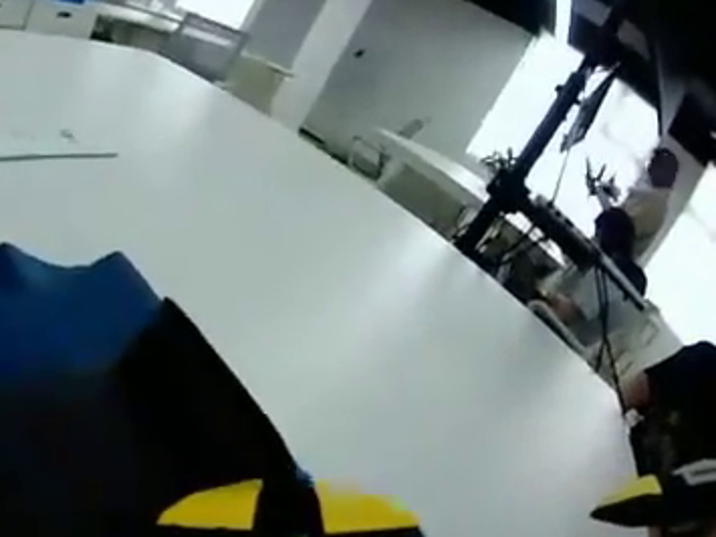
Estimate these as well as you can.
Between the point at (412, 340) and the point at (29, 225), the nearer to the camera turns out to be the point at (29, 225).
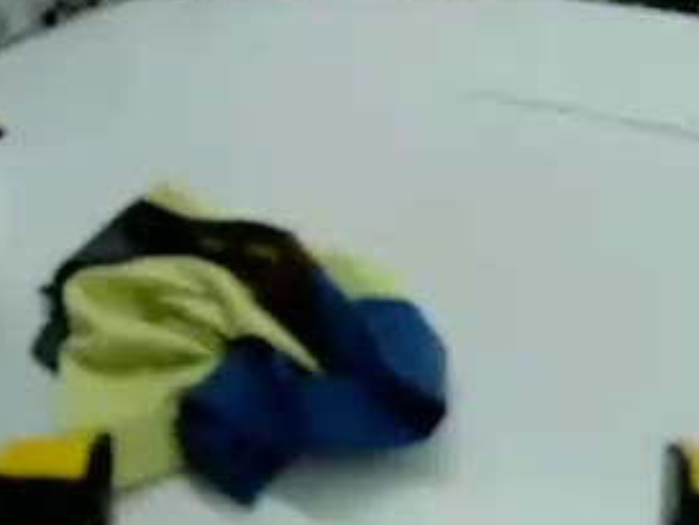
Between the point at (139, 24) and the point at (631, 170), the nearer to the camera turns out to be the point at (631, 170).
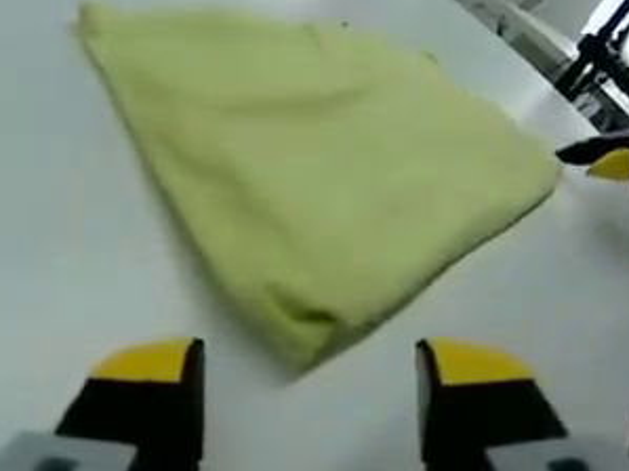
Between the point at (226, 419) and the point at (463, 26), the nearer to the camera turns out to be the point at (226, 419).
